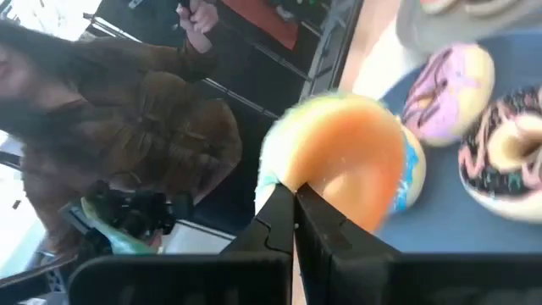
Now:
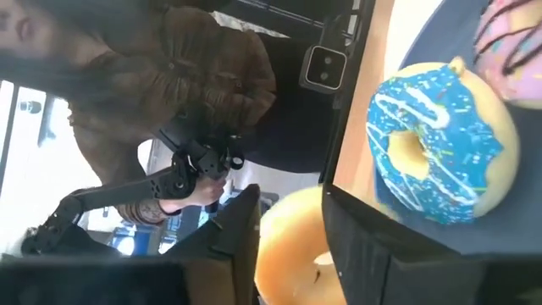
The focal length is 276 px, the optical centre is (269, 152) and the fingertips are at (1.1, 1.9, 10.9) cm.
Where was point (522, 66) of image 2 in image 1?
[425, 122]
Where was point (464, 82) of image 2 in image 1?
[401, 128]
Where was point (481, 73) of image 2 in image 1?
[408, 127]
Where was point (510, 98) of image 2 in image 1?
[422, 137]
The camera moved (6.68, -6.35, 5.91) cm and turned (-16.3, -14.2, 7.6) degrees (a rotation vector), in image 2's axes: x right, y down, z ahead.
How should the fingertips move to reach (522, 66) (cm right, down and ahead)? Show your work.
Same point in image 1: (425, 122)
Lens distortion: small
Corrected for the turn = (425, 122) rotated by (16.3, 14.2, -7.6) degrees = (543, -13)
Parallax in y = -13 - 66 = -79 px
Pixels from centre = -13 - 152 = -165 px
Depth = (focal length * move down - pixels from centre * move ahead) / parallax = (276 * (-6.35) - (-165) * 5.91) / (-79) = (-1752.6 - (-975.15)) / (-79) = -777.45 / (-79) = 9.8 cm
Right of the camera = (x - centre x) * depth / focal length = (522 - 269) * 9.8 / 276 = 9.0 cm
Down from the camera = (y - centre y) * depth / focal length = (66 - 152) * 9.8 / 276 = -3.1 cm
Offset = (right, down, depth) - fingertips = (9.0, -3.1, 9.8) - (1.1, 1.9, 10.9) = (7.9, -5.0, -1.1) cm
Between the fingers? no
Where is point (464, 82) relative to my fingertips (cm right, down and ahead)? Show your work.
Same point in image 1: (401, 128)
Lens distortion: small
Corrected for the turn = (401, 128) rotated by (16.3, 14.2, -7.6) degrees = (505, 4)
Parallax in y = 4 - 82 = -78 px
Pixels from centre = 4 - 152 = -148 px
Depth = (focal length * move down - pixels from centre * move ahead) / parallax = (276 * (-6.35) - (-148) * 5.91) / (-78) = (-1752.6 - (-874.68)) / (-78) = -877.92 / (-78) = 11.3 cm
Right of the camera = (x - centre x) * depth / focal length = (464 - 269) * 11.3 / 276 = 8.0 cm
Down from the camera = (y - centre y) * depth / focal length = (82 - 152) * 11.3 / 276 = -2.9 cm
Offset = (right, down, depth) - fingertips = (8.0, -2.9, 11.3) - (1.1, 1.9, 10.9) = (6.9, -4.8, 0.4) cm
Between the fingers? no
